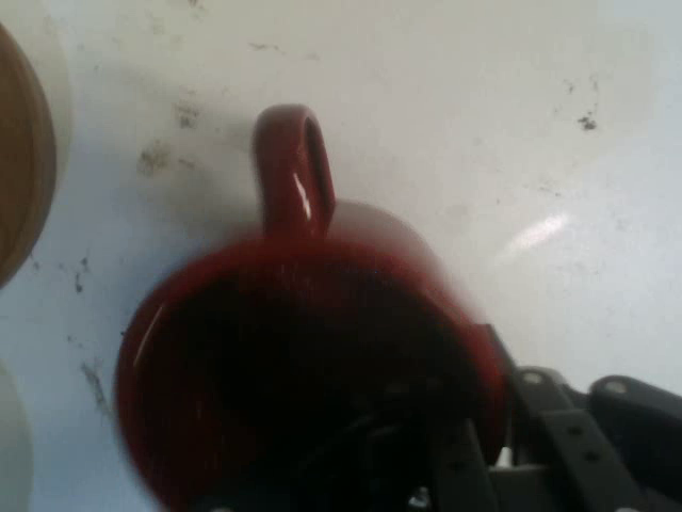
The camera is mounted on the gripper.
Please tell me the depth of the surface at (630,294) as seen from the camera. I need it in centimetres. 26 centimeters
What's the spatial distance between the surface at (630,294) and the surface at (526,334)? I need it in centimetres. 4 centimeters
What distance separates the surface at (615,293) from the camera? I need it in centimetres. 26 centimeters
